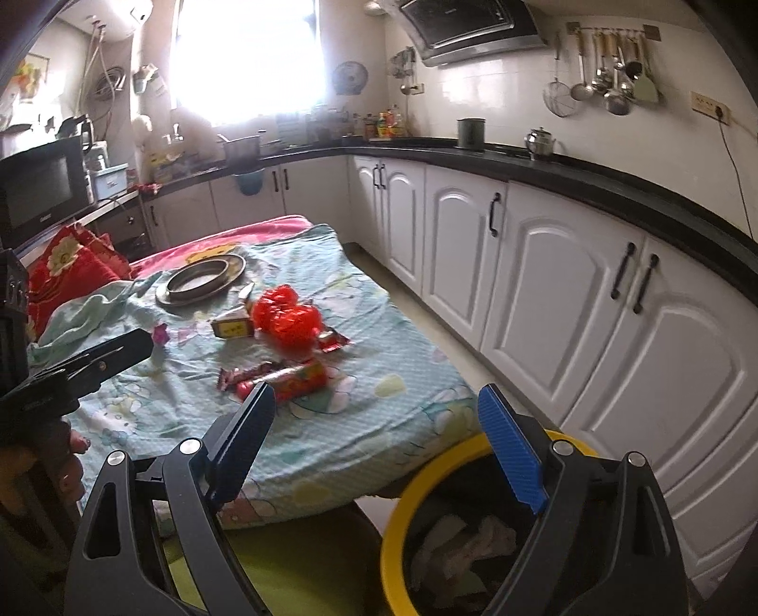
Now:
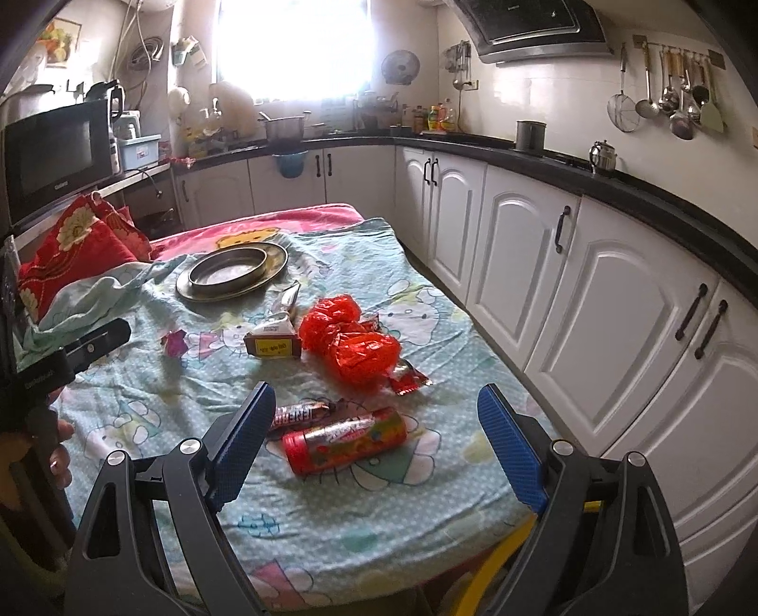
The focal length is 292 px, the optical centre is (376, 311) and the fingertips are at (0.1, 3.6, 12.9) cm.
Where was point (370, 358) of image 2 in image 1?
[297, 322]
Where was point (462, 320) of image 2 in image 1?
[382, 296]
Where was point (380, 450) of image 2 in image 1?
[309, 389]
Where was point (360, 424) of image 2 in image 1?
[292, 370]
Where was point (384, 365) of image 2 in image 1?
[309, 327]
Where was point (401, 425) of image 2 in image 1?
[322, 369]
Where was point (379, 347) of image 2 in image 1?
[303, 313]
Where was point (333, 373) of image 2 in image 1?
[277, 341]
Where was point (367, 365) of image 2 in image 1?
[296, 328]
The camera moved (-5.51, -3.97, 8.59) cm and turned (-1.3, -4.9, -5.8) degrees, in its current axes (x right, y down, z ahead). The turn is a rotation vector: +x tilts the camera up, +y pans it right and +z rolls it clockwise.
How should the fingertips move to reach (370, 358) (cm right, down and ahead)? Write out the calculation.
In image 1: (297, 322)
Lens distortion: small
With the camera's turn undone = (297, 322) rotated by (1.3, 4.9, 5.8) degrees = (323, 309)
Parallax in y = 309 - 358 = -49 px
Pixels from centre = 309 - 311 = -2 px
Depth = (focal length · move down - pixels from centre · move ahead) / parallax = (292 · (-3.97) - (-2) · 8.59) / (-49) = (-1159.24 - (-17.18)) / (-49) = -1142.06 / (-49) = 23.3 cm
Right of the camera = (x - centre x) · depth / focal length = (370 - 376) · 23.3 / 292 = -0.5 cm
Down from the camera = (y - centre y) · depth / focal length = (358 - 311) · 23.3 / 292 = 3.8 cm
Offset = (right, down, depth) - fingertips = (-0.5, 3.8, 23.3) - (0.1, 3.6, 12.9) = (-0.6, 0.2, 10.4) cm
Between the fingers? no
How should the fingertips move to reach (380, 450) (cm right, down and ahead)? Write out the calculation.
In image 1: (309, 389)
Lens distortion: too large to triangulate
Estimated depth ≈ 20.3 cm
Right of the camera ≈ 0.3 cm
Down from the camera ≈ 10.6 cm
Offset = (right, down, depth) - fingertips = (0.3, 10.6, 20.3) - (0.1, 3.6, 12.9) = (0.2, 7.0, 7.4) cm
Between the fingers? no
